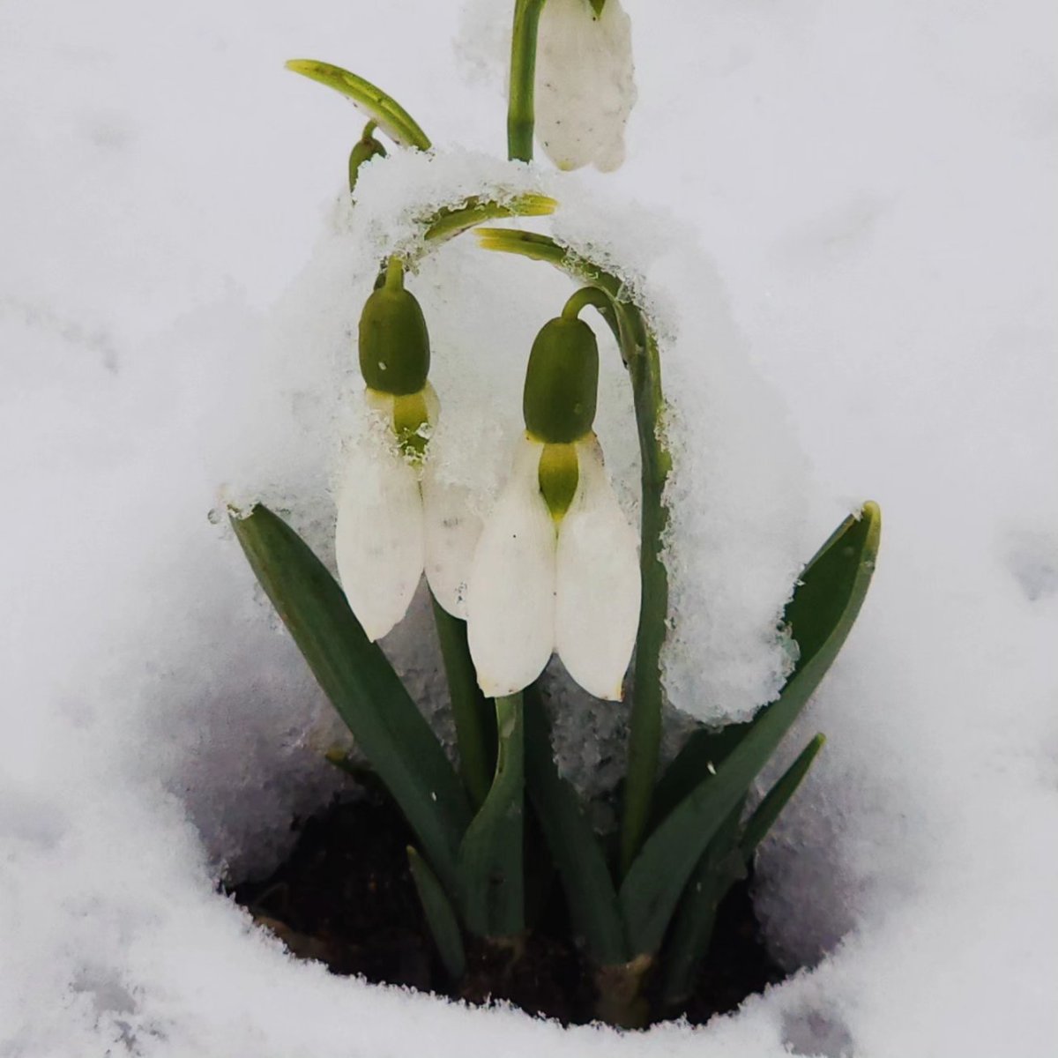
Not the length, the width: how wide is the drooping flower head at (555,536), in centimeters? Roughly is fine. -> About 1 centimeter
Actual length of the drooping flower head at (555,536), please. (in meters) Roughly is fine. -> About 0.03 meters
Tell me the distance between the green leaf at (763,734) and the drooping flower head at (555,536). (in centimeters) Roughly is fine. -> About 4 centimeters
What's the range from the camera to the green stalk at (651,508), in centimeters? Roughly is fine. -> About 17 centimeters
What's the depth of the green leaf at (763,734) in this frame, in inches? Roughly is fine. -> About 7 inches
